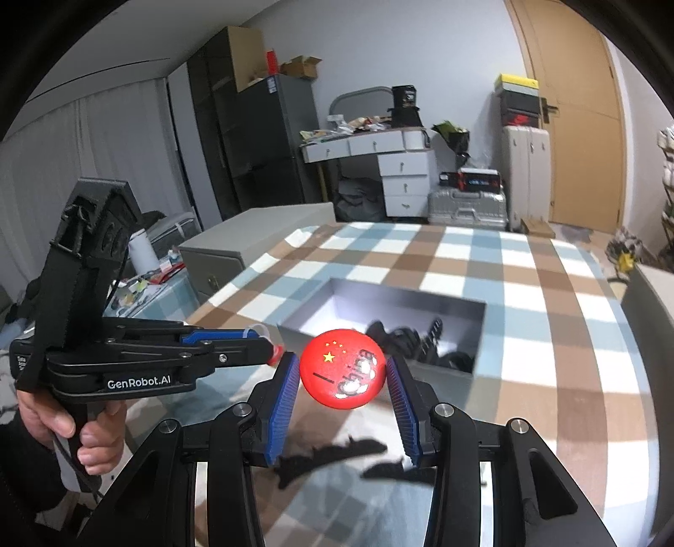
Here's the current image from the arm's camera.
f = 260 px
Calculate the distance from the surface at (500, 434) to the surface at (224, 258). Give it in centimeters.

61.5

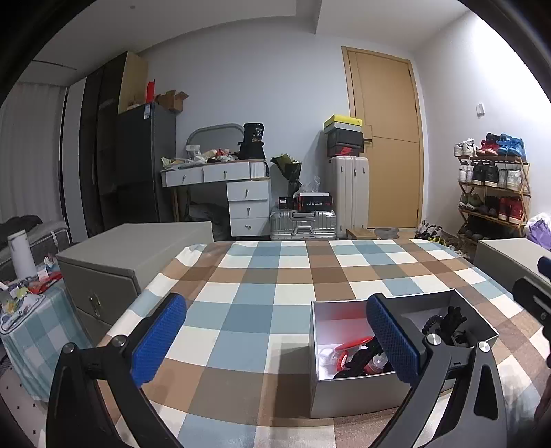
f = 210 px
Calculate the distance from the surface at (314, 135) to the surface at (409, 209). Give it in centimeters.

136.8

